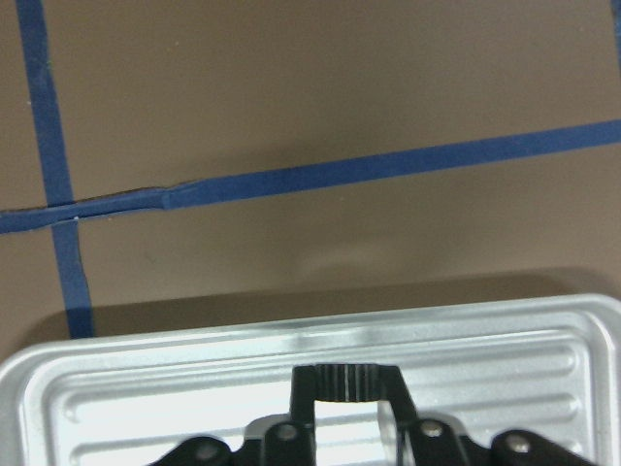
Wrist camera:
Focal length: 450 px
**Checking: how far is the spot at column 427, row 415 from the spot at column 125, row 57, in cm? Number only.**
18.5

**Compute the depth of the spot at column 169, row 319 in camera coordinates. I need it in cm. Number only.**
17.7

**If I'm looking through this camera, how far away is the spot at column 404, row 138, in cm? Number only.**
18.4

**what is distance of the spot at column 427, row 415 to the camera
I need it in cm. Number only.**
17.7

**I'm wondering how far the spot at column 139, row 358 is from the spot at column 505, row 228. I need it in cm. Number only.**
15.6

**Are the camera and the spot at column 383, row 231 separated by more than 30 cm? (Y/N)**
N

**The spot at column 505, row 228 is how far from the camera, in cm? Number only.**
18.7

